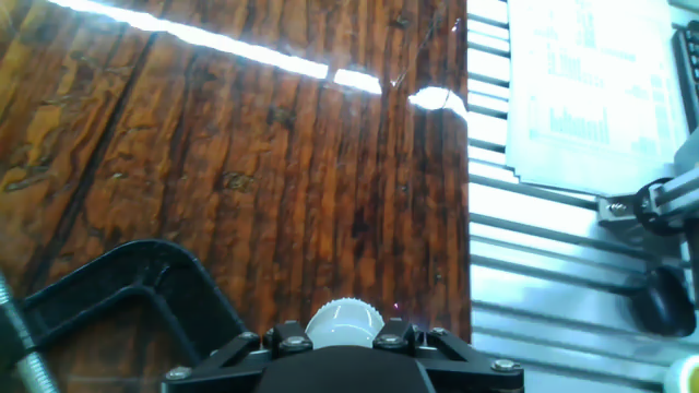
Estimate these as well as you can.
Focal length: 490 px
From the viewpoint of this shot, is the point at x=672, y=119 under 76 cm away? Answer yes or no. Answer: Yes.
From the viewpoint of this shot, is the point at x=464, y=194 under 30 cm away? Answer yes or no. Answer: No.
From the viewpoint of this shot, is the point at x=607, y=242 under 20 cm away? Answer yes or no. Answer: No.
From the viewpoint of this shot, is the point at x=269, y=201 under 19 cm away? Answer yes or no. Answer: No.
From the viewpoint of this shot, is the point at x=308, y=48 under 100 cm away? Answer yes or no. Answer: Yes.
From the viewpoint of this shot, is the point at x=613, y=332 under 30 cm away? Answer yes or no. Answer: No.
